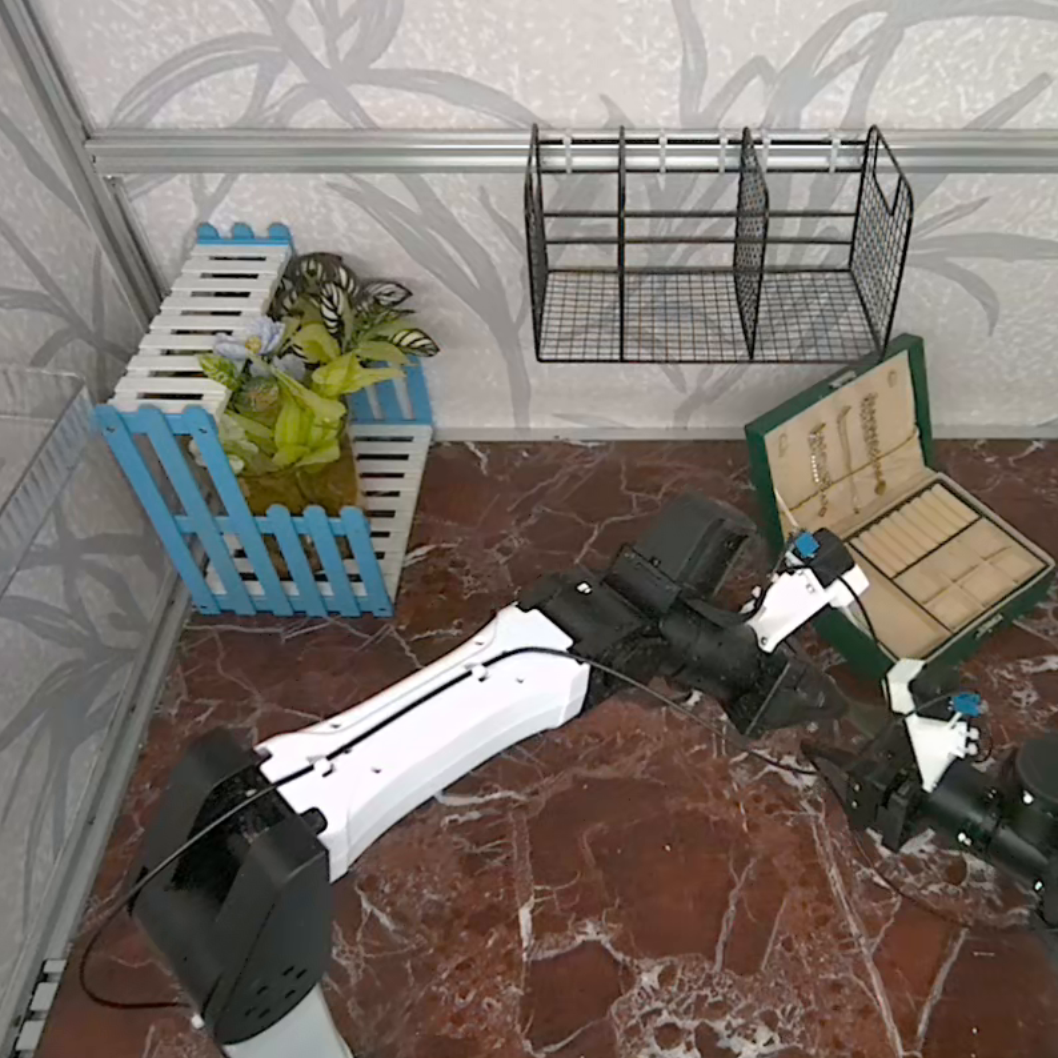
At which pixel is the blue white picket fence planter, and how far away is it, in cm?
(164, 431), 86.7 cm
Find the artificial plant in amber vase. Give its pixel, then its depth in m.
(291, 384), 0.904 m
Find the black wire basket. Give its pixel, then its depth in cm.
(645, 248), 106.5 cm
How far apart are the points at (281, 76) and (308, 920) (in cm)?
78.7
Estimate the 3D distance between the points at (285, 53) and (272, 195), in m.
0.154
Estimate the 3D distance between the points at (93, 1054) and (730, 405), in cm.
92.3
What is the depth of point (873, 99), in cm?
95.0
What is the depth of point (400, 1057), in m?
0.789
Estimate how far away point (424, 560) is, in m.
1.114
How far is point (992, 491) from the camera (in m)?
1.180
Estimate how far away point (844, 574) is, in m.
0.693
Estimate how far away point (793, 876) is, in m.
0.882
